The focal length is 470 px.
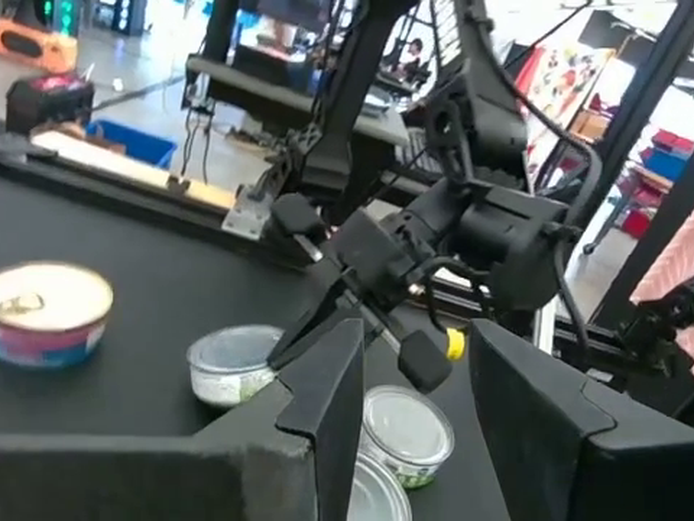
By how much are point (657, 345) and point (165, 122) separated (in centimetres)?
347.5

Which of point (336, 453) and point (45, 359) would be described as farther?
point (45, 359)

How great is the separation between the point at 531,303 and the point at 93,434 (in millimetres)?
316

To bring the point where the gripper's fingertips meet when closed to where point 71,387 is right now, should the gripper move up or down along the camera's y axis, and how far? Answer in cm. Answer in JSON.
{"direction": "down", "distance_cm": 7.4}

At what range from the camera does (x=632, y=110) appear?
558 mm

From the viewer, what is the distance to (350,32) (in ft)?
1.697

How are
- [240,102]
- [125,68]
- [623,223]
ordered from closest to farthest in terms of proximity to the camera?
1. [240,102]
2. [125,68]
3. [623,223]

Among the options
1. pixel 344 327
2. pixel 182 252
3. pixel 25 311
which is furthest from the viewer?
pixel 182 252

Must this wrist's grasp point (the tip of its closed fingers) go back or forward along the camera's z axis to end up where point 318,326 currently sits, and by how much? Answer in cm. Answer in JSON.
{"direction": "forward", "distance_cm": 24.0}

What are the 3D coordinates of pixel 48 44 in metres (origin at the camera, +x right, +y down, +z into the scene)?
(-2.309, -1.676, 3.727)

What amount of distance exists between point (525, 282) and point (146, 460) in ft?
0.991

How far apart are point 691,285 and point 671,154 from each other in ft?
14.602

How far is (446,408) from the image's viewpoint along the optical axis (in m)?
0.485

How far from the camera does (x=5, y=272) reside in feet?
1.205

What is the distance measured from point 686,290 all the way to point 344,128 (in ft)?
1.867

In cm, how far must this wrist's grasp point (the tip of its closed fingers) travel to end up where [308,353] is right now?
3.2

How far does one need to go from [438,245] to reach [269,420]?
0.306 m

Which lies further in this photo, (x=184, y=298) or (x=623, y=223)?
(x=623, y=223)

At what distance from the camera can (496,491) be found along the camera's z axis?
40.6 centimetres

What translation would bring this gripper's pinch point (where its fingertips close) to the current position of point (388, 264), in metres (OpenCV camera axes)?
(0.011, -0.018, 0.187)

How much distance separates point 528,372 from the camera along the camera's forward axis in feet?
0.246

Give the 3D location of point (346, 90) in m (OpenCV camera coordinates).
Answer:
(0.000, -0.196, 0.542)

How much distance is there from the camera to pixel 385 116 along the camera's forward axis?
98.4 cm

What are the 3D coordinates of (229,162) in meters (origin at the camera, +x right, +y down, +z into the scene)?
(-0.778, -0.648, 3.154)

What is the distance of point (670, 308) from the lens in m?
0.698

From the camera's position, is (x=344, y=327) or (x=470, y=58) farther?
(x=470, y=58)

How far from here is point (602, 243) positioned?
4.341 metres
